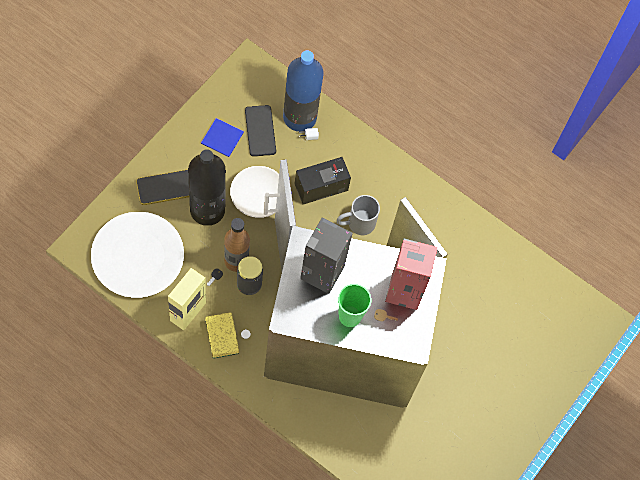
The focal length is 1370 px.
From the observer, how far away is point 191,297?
10.339ft

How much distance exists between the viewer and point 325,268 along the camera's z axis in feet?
9.37

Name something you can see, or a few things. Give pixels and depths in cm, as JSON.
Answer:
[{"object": "box", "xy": [187, 299], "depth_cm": 313.1}, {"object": "tile", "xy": [222, 137], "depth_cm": 348.3}]

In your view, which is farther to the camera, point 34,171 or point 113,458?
point 34,171

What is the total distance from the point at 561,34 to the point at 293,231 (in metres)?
1.80

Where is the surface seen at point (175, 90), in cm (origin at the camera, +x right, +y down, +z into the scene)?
(-45.4, -47.0, 429.1)

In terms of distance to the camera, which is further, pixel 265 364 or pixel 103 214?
pixel 103 214

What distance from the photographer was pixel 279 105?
11.601ft

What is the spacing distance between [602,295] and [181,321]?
1.04 meters

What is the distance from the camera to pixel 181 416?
3.90 m

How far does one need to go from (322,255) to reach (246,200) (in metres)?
0.66

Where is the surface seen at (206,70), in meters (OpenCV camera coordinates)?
(-0.360, -0.537, 4.325)

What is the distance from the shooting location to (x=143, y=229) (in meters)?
3.37

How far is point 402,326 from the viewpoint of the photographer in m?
2.96

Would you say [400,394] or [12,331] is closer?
[400,394]

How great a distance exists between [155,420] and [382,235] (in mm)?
941

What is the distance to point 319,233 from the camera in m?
2.81

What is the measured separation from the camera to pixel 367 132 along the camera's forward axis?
352.4 centimetres
